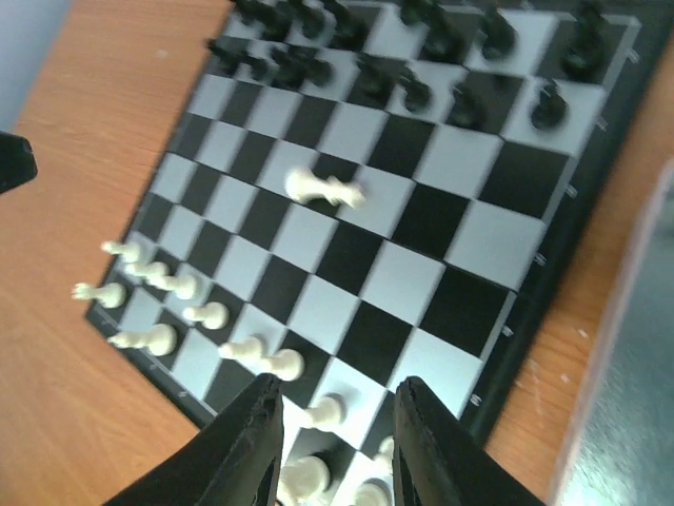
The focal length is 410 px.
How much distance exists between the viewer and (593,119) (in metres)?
0.174

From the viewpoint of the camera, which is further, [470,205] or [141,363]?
[141,363]

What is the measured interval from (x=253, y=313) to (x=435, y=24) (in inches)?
7.01

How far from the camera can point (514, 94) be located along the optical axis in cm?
19.2

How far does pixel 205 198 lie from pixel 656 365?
9.94 inches

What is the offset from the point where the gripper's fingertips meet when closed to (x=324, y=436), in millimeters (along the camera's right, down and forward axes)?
(-7, 57, 102)

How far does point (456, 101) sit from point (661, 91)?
0.087 m

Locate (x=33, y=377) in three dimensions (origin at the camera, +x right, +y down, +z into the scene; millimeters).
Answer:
(-260, 108, 349)

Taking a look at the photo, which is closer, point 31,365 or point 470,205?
point 470,205

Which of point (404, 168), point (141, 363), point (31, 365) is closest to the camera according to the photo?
point (404, 168)

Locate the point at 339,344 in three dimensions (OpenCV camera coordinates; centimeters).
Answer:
(0.2, 4.6, 20.5)

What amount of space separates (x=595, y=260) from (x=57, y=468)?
38.3 centimetres

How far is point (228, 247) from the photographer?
25.4cm

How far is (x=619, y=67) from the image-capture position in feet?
0.571

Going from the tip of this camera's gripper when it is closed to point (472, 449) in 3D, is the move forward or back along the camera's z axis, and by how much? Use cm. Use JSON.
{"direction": "back", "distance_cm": 3.6}

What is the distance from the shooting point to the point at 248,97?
0.909ft

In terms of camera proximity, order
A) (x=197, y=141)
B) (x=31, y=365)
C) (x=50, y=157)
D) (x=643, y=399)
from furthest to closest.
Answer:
(x=50, y=157) → (x=31, y=365) → (x=197, y=141) → (x=643, y=399)

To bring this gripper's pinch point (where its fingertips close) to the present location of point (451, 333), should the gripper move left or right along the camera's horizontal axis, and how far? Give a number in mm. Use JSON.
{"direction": "right", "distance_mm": 49}

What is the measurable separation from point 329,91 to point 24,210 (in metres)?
0.368

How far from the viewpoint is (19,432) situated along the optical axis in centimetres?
34.0

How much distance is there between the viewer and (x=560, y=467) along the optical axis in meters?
0.163

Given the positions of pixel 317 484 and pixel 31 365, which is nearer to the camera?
pixel 317 484

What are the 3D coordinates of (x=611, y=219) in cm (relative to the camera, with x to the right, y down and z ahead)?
(11.9, -1.3, 17.6)

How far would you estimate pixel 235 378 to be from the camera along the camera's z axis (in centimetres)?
22.9

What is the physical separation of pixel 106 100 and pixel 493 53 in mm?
361

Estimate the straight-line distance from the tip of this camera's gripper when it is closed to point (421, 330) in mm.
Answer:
99

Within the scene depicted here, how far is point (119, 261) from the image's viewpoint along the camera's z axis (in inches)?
11.89
